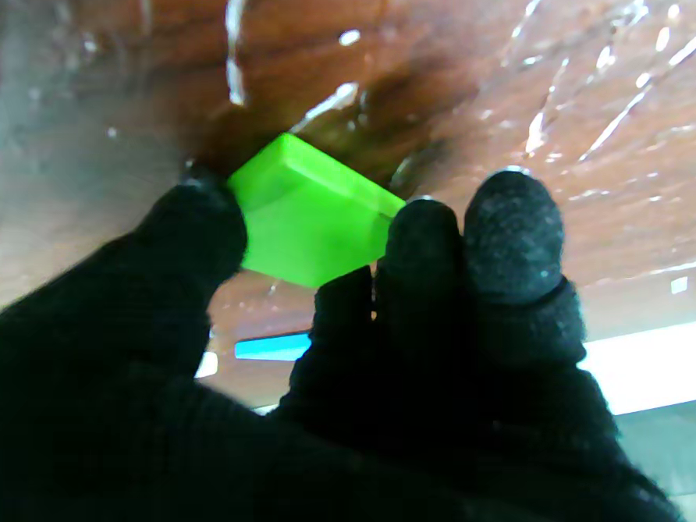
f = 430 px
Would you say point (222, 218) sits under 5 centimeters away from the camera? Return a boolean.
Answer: false
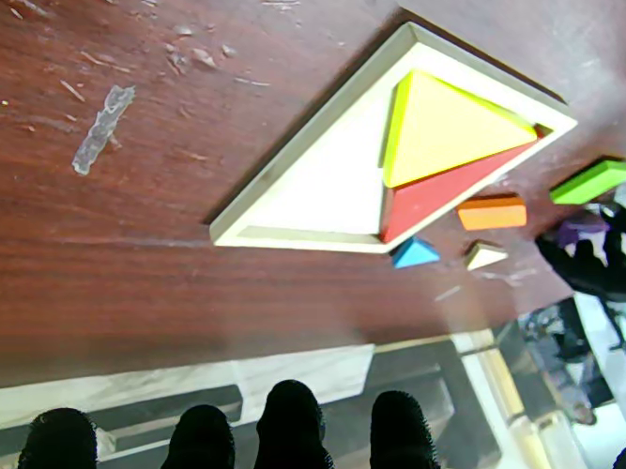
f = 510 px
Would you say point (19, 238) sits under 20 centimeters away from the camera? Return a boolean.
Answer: false
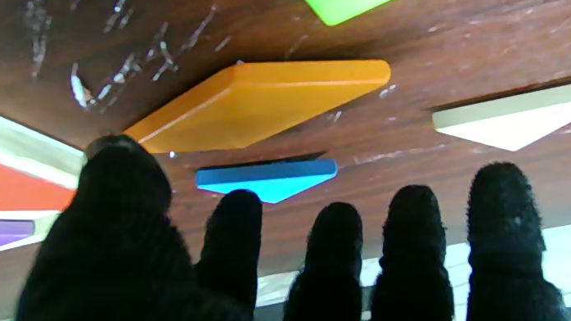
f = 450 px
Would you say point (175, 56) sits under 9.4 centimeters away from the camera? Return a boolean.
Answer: false
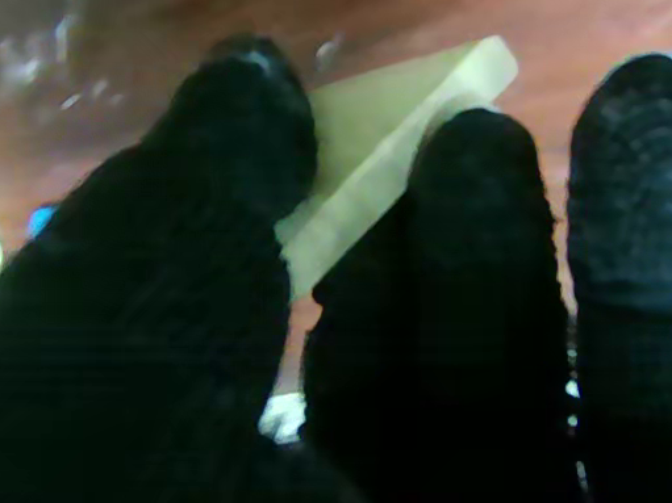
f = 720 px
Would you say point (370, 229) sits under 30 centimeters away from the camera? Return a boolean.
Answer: true
